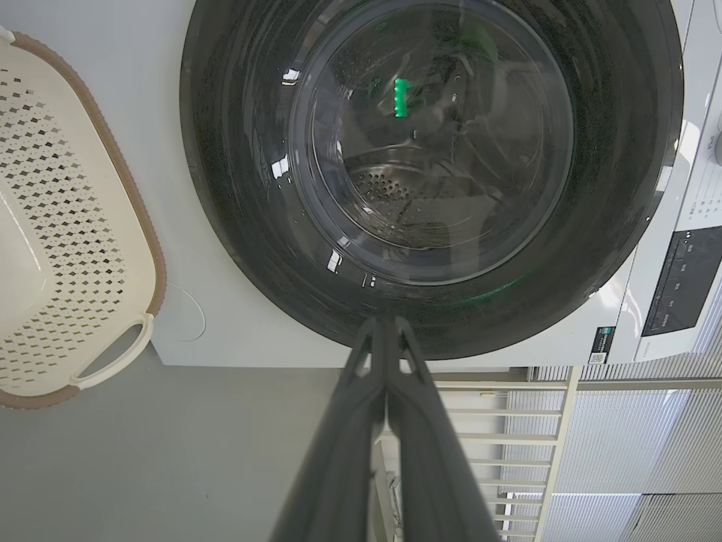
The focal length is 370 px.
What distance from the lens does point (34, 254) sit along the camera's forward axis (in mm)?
433

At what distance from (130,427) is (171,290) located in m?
0.219

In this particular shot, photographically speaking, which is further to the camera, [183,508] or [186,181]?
[183,508]

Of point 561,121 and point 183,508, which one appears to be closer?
point 561,121

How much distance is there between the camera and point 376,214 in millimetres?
437

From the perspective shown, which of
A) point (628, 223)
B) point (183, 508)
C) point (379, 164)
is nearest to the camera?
point (628, 223)

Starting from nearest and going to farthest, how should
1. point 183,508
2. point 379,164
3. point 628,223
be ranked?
point 628,223, point 379,164, point 183,508

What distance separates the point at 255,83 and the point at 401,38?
14.5 centimetres

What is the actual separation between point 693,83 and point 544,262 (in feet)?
0.663

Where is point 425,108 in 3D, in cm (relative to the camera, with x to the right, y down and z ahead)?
(6.7, -17.0, 37.6)

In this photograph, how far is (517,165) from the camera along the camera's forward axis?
375 millimetres

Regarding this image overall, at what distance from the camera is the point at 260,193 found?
38.7 cm

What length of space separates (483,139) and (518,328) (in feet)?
0.693

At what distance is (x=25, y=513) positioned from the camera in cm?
40.3

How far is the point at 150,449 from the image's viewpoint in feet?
1.924

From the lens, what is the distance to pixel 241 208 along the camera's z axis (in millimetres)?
389

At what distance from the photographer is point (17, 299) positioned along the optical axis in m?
0.415

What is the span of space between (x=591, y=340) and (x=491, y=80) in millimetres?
328

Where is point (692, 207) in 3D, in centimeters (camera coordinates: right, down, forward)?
(32.8, -6.3, 32.7)

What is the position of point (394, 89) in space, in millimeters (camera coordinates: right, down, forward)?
(34, -187, 372)

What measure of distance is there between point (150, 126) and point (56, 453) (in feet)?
1.273

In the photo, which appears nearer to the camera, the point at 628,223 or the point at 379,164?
the point at 628,223

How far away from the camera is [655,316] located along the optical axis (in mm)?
400
